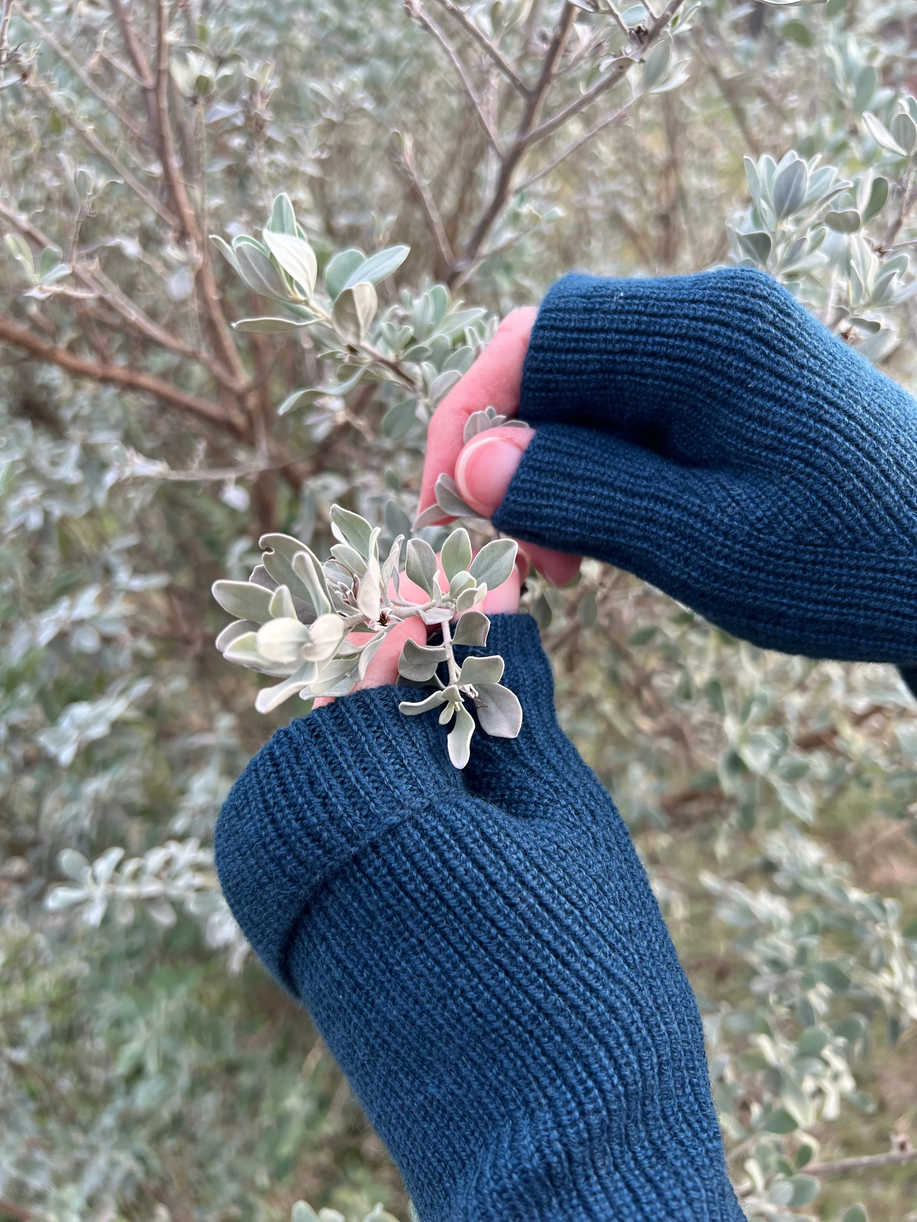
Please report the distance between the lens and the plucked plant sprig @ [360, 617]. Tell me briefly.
Relative to the camera, the plucked plant sprig @ [360, 617] sits at a depth of 25.4 centimetres.
